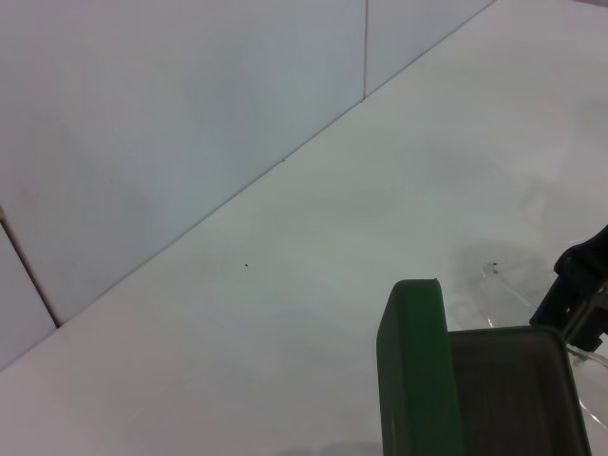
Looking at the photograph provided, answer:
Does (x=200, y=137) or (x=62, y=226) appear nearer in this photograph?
(x=62, y=226)

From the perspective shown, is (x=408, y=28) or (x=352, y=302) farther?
(x=408, y=28)

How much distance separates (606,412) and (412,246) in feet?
0.595

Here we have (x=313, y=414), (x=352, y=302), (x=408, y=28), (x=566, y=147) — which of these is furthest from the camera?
(x=408, y=28)

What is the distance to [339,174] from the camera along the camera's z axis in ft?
1.820

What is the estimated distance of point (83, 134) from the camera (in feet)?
1.250

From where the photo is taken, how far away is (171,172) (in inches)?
18.12

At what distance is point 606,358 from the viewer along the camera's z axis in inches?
15.45

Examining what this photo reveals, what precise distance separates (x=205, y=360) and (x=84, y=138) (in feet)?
0.564

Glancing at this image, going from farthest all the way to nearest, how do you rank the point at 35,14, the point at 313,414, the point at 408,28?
the point at 408,28, the point at 313,414, the point at 35,14

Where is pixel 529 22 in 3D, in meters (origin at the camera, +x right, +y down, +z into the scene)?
(0.304, -0.273, 0.765)

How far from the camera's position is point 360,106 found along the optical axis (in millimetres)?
641

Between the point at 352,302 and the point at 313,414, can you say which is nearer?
the point at 313,414

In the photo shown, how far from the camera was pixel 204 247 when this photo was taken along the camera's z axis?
492 millimetres

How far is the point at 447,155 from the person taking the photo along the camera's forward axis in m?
0.567

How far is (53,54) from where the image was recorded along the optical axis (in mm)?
342

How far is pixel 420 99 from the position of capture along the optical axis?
64.4 cm

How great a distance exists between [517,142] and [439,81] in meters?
0.139

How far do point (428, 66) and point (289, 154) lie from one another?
0.236 metres

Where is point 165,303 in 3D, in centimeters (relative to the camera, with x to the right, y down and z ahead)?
(-10.2, 5.6, 45.0)

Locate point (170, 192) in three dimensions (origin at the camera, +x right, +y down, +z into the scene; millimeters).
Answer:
(-103, -31, 469)

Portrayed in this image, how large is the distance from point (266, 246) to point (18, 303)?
191mm

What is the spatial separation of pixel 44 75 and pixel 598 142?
49.4 centimetres
